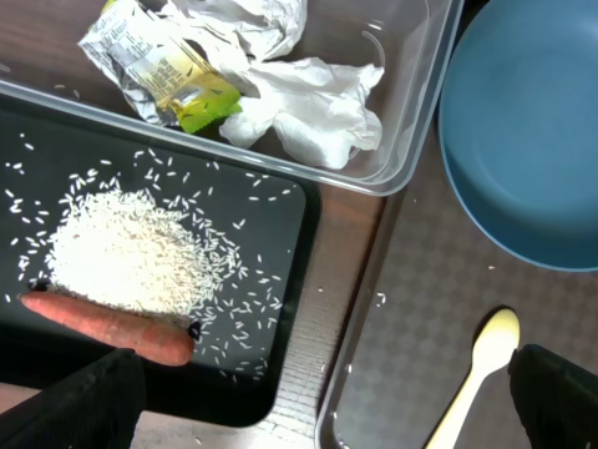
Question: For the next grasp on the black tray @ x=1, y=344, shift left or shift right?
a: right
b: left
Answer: b

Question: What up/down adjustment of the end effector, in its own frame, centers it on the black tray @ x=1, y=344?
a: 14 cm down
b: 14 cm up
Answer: a

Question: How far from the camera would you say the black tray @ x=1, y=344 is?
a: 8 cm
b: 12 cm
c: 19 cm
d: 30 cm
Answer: d

